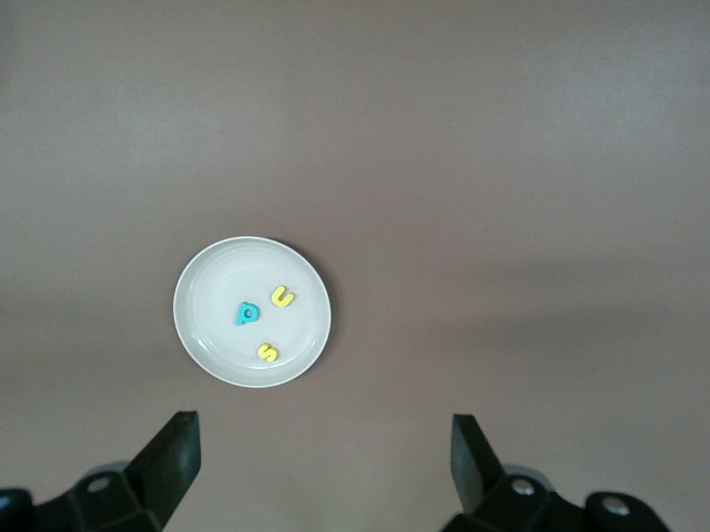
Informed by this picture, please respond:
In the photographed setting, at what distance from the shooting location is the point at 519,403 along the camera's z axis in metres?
0.580

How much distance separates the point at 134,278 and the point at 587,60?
615mm

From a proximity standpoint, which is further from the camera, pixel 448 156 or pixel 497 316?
pixel 497 316

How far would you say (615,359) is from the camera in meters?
0.565

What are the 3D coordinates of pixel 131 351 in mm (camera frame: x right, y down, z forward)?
(-306, 114, 576)

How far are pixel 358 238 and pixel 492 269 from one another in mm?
173

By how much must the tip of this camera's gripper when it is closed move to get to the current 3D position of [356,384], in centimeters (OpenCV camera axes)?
(0.9, 9.7, 41.5)

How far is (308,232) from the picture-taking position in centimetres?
53.8

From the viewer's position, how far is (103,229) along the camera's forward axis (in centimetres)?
54.3

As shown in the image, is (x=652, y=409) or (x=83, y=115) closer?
(x=83, y=115)

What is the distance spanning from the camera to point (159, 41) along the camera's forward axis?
0.496 meters

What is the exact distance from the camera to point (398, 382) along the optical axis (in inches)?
22.74

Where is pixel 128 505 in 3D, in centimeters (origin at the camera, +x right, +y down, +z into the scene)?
(-5.4, 5.6, 9.9)

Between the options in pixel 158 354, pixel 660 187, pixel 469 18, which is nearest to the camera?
pixel 469 18

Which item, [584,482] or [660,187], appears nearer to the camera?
[660,187]

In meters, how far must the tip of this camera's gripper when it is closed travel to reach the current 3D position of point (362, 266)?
0.388

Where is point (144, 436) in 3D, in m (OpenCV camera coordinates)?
(-0.301, 0.238, 0.602)

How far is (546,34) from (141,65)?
47.3cm

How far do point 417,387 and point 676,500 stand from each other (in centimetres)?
40.7

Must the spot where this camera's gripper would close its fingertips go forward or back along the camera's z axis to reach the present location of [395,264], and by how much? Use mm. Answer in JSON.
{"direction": "forward", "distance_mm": 381}

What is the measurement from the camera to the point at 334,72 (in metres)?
0.500

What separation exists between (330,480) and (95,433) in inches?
13.33

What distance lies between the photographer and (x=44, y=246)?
0.548 m

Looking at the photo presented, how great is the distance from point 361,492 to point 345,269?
32.8 centimetres

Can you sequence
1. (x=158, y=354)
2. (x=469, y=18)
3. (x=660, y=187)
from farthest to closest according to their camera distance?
(x=158, y=354)
(x=660, y=187)
(x=469, y=18)

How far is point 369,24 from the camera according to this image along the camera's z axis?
0.489 metres

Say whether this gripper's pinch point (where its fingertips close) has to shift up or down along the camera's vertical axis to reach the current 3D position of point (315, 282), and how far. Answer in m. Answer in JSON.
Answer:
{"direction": "up", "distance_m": 0.042}
